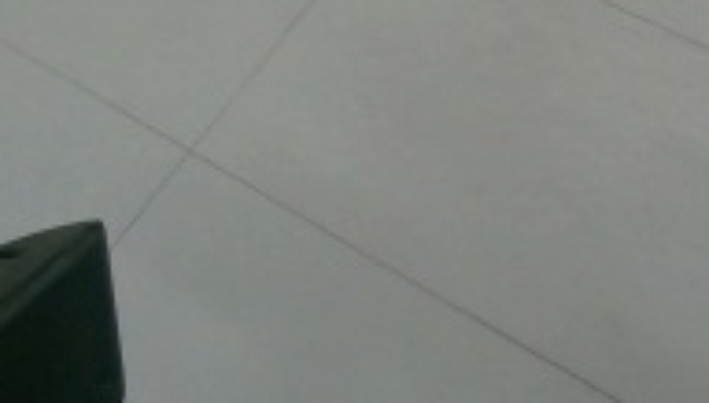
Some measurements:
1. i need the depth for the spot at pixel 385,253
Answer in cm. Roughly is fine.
19
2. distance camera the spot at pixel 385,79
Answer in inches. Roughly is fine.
8
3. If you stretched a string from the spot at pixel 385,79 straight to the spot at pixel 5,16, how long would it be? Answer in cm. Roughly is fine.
11
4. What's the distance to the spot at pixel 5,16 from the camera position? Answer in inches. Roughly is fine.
9
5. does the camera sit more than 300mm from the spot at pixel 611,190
no
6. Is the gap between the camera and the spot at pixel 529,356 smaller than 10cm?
no
